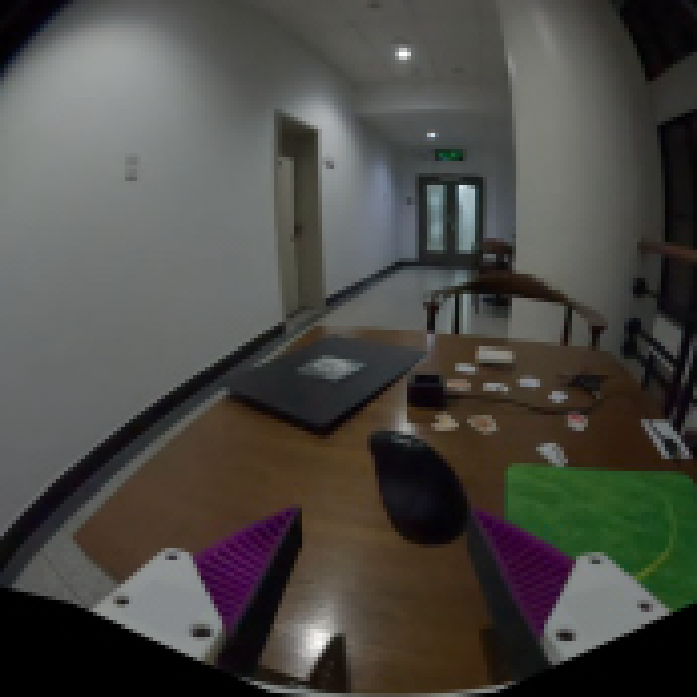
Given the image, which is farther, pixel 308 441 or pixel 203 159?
pixel 203 159

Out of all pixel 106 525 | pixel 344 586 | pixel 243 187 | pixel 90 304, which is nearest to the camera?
pixel 344 586

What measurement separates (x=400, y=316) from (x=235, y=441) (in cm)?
334.4

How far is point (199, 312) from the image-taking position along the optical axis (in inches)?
84.55

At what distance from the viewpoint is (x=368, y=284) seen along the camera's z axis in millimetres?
5383

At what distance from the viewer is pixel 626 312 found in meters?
1.219

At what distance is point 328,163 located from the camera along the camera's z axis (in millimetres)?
3538

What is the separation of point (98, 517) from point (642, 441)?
0.682 m

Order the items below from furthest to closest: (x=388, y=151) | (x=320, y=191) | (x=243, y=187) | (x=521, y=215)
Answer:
(x=388, y=151) > (x=320, y=191) > (x=243, y=187) > (x=521, y=215)

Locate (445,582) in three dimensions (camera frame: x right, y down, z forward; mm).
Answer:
(70, 175, 216)

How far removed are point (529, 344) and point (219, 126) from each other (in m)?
2.321

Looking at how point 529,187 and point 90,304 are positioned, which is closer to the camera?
point 90,304

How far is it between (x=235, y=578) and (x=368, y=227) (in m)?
5.355

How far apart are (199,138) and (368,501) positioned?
230.6 centimetres

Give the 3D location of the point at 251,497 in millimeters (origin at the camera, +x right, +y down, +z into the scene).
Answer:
(-100, 145, 321)

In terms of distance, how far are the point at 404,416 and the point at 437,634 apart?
30.0 cm

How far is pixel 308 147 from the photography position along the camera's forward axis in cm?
327.4

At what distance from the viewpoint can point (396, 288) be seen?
5.095 meters

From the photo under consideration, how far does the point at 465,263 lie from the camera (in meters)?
6.306

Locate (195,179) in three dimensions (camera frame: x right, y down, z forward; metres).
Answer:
(-0.969, -1.069, 1.857)

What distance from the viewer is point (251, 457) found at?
0.387 meters

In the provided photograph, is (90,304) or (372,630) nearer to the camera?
(372,630)

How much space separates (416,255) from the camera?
6.612 m
